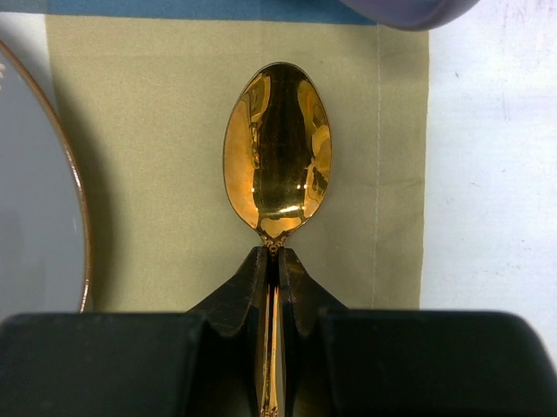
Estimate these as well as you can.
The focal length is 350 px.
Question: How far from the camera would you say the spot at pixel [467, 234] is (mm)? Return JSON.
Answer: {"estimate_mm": 167}

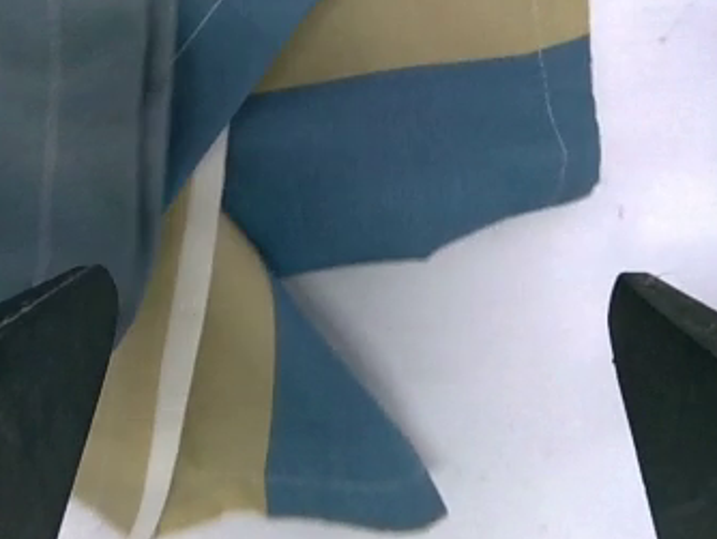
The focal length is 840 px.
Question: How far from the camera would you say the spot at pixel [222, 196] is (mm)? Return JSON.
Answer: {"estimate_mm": 251}

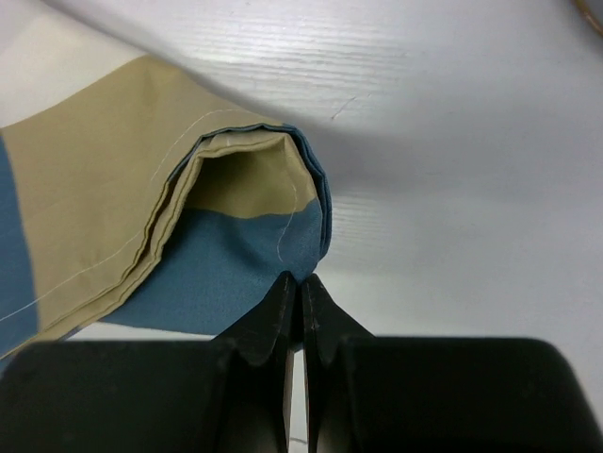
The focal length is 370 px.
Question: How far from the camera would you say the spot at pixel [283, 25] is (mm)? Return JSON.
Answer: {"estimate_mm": 233}

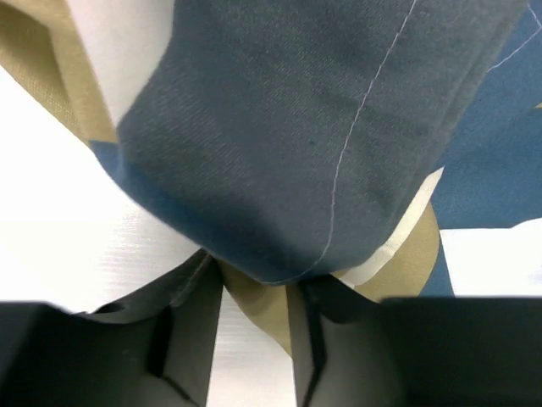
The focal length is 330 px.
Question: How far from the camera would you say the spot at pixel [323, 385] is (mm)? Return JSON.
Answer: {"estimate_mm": 67}

